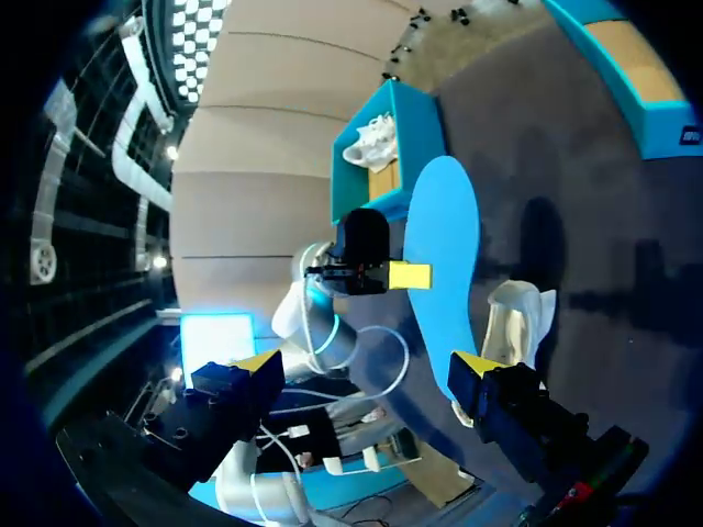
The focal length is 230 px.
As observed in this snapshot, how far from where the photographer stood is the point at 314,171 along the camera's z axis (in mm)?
1727

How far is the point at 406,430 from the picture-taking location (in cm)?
177.1

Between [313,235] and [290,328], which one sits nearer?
[290,328]

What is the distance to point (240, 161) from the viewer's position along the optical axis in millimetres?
1446

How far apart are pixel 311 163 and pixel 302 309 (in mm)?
1699

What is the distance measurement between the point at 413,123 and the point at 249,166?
1.536 m

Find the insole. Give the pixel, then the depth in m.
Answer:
(445,248), 0.190 m

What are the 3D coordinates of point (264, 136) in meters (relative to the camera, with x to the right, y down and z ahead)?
(-0.864, -1.124, 1.569)

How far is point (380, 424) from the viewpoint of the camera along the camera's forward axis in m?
1.278

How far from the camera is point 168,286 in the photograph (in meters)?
3.799

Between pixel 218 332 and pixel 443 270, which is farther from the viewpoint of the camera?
pixel 218 332

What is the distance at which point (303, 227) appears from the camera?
6.023 feet

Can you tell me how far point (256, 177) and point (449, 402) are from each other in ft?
5.948

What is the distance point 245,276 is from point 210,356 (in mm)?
731

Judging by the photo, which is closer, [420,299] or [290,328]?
[420,299]

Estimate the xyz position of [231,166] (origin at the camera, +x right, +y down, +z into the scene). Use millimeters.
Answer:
(-1031, -791, 1409)

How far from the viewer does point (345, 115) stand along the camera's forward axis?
1.943m

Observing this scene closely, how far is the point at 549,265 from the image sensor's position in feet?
0.920
